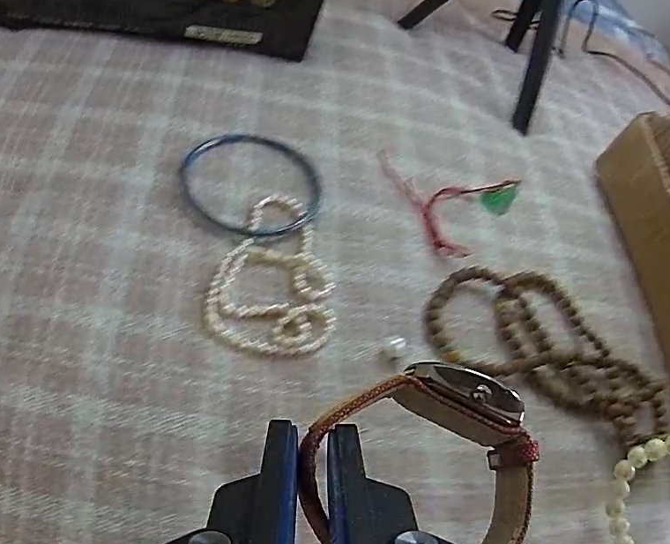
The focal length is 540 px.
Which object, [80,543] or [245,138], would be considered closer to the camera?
[80,543]

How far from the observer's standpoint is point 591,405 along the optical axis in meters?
0.25

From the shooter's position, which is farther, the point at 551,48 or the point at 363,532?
the point at 551,48

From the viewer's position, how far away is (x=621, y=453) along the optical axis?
0.804 ft

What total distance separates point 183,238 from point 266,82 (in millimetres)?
133

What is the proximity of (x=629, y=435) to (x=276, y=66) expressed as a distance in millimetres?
302

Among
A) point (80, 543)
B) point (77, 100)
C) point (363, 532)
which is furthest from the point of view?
point (77, 100)

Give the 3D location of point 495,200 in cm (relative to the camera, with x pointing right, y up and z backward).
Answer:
(9.8, 4.4, -32.0)

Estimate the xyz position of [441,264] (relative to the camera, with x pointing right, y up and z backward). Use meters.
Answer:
(0.055, 0.004, -0.277)

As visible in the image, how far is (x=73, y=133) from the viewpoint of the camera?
0.26 metres

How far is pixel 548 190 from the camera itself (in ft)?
1.13

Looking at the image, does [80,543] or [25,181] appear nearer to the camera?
[80,543]

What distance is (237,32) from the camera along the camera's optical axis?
31.8 cm

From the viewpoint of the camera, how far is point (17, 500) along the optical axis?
159mm

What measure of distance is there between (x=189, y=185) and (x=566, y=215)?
0.773 feet

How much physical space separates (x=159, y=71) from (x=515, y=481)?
11.38 inches

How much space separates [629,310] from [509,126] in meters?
0.16

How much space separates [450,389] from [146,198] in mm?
180

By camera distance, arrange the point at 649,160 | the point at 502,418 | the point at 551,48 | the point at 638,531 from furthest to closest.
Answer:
the point at 551,48 > the point at 649,160 > the point at 638,531 > the point at 502,418

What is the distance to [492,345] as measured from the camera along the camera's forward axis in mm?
257

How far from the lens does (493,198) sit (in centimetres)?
32.1

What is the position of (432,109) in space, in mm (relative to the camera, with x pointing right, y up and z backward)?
(67, 110, -355)

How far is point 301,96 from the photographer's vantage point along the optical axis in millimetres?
323
